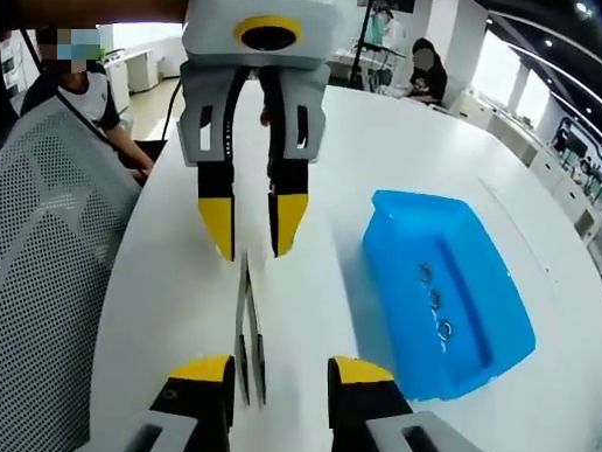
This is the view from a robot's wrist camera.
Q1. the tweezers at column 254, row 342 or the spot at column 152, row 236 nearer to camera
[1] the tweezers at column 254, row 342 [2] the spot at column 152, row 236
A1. 1

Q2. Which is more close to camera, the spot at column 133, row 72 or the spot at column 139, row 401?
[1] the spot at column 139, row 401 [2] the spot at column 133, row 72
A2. 1

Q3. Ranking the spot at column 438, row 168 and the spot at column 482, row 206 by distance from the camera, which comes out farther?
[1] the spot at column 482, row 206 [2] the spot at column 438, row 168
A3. 2

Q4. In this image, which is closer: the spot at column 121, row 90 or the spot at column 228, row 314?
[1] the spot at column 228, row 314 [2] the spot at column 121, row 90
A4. 1

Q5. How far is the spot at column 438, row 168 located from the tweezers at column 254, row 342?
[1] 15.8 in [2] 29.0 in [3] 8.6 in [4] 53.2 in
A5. 1

